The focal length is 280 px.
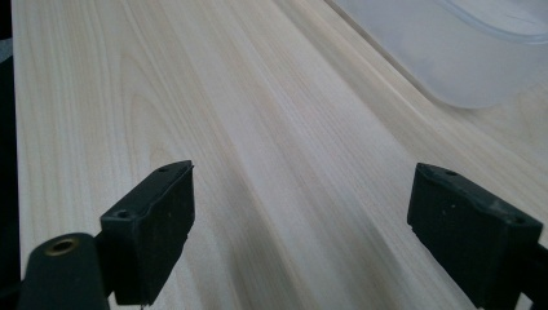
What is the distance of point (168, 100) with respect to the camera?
167 millimetres

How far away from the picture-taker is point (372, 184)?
5.17 inches

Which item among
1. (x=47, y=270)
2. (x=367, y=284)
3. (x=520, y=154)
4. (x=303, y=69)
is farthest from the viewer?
(x=303, y=69)

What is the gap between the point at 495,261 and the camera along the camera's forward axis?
0.06 m

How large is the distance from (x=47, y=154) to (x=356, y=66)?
0.599 feet

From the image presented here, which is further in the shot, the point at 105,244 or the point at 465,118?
the point at 465,118

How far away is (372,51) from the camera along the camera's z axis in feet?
0.57

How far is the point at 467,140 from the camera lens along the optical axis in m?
0.14

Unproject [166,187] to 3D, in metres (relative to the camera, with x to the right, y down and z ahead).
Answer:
(-0.029, 0.009, 0.075)

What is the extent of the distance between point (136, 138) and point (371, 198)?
0.415 ft

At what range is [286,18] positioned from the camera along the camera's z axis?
0.20 meters

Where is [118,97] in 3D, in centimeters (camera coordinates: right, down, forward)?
(-9.5, -3.5, 17.1)

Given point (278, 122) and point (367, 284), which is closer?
point (367, 284)

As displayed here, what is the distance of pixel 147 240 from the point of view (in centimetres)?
6.4

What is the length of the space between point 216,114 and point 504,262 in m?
0.14

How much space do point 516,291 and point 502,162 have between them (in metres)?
0.09

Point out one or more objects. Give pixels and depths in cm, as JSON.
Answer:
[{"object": "container", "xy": [465, 52], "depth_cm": 11.5}]

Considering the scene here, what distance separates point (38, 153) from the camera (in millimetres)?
155
